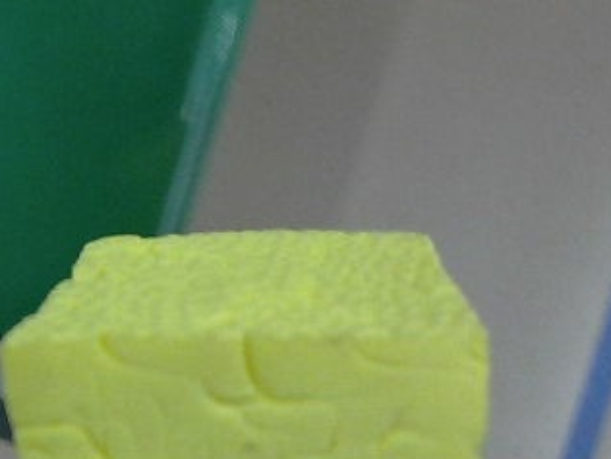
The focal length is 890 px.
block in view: YES
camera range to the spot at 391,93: 26.9 centimetres
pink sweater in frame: NO
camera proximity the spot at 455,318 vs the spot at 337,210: the spot at 455,318
